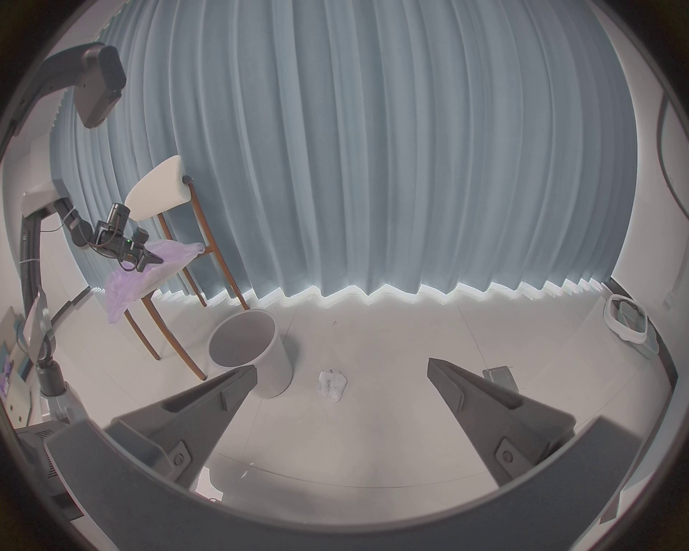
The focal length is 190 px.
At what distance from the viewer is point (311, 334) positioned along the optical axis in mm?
810

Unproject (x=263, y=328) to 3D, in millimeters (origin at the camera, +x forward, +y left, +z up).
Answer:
(589, 271, -173)

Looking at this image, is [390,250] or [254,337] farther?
[390,250]

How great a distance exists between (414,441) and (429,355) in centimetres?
32.5

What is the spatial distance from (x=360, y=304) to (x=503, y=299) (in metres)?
0.81

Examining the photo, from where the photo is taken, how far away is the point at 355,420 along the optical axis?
18.97 inches

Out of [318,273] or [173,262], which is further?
[318,273]

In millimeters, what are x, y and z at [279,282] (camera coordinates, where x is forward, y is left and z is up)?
(1019, 366, -29)

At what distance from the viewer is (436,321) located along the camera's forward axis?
2.604ft

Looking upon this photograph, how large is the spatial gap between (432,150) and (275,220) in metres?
0.70

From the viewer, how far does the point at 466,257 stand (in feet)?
2.64

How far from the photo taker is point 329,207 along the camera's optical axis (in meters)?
0.76

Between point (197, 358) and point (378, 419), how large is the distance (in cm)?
82.5

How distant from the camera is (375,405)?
52.0cm

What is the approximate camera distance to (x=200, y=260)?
2.926ft

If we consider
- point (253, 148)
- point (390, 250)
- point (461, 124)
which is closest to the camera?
point (461, 124)

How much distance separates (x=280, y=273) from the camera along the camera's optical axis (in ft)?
3.07

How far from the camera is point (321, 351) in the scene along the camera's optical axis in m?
0.72

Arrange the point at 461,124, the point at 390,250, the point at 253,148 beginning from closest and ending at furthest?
the point at 461,124
the point at 253,148
the point at 390,250

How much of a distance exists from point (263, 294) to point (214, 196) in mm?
586

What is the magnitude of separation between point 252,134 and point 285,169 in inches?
7.70

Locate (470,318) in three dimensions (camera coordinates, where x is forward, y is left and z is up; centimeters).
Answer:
(77.8, -61.0, -19.8)

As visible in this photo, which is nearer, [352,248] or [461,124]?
[461,124]
